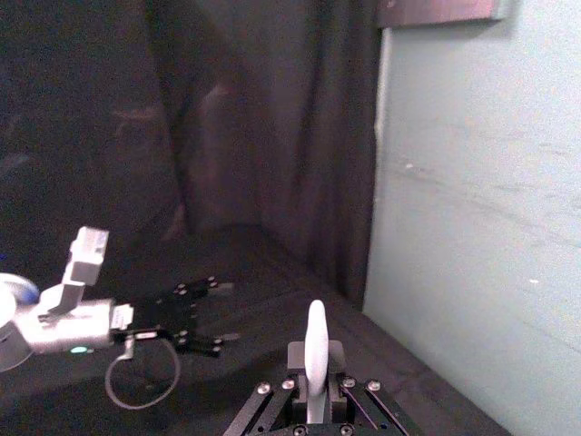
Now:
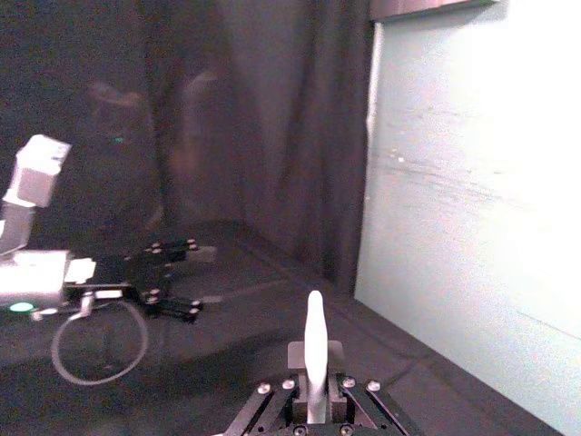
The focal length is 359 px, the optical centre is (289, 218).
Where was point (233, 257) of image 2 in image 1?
[250, 267]
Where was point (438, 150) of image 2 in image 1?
[444, 160]
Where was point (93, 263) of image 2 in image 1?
[131, 309]
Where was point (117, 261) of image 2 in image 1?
[151, 305]
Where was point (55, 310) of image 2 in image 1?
[105, 348]
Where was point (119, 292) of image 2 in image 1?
[154, 333]
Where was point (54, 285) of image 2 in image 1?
[102, 332]
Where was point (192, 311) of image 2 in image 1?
[215, 348]
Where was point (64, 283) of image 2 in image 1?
[110, 330]
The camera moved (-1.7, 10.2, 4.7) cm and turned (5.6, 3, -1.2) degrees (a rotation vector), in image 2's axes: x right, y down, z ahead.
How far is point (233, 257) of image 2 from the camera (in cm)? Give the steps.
In image 1: (250, 267)
Lens distortion: small
Without the rotation = (250, 267) rotated by (-5.6, -3, 1.2) degrees = (229, 303)
Shift in y = 303 - 257 = 46 px
Pixels from centre = 303 - 218 = 85 px
Depth = (focal length * move down - pixels from centre * move ahead) / shift = (359 * 10.2 - 85 * 4.7) / 46 = (3661.8 - 399.5) / 46 = 3262.3 / 46 = 70.9 cm
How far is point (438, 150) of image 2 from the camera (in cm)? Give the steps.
In image 1: (444, 160)
Lens distortion: small
Without the rotation = (444, 160) rotated by (-5.6, -3, 1.2) degrees = (421, 199)
Shift in y = 199 - 150 = 49 px
Pixels from centre = 199 - 218 = -19 px
Depth = (focal length * move down - pixels from centre * move ahead) / shift = (359 * 10.2 - (-19) * 4.7) / 49 = (3661.8 - (-89.3)) / 49 = 3751.1 / 49 = 76.6 cm
